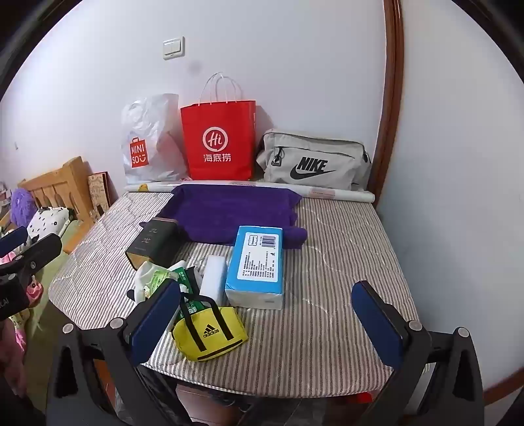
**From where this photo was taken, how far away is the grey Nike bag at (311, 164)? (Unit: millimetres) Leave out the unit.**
592

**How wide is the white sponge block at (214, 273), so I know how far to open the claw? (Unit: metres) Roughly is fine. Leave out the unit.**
0.04

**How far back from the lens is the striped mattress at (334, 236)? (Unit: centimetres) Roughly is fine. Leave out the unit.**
48

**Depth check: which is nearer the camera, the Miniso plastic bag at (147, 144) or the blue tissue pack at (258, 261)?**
blue tissue pack

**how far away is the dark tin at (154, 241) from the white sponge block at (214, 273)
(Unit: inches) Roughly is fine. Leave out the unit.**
6

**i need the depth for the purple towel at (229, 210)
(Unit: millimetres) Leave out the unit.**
548

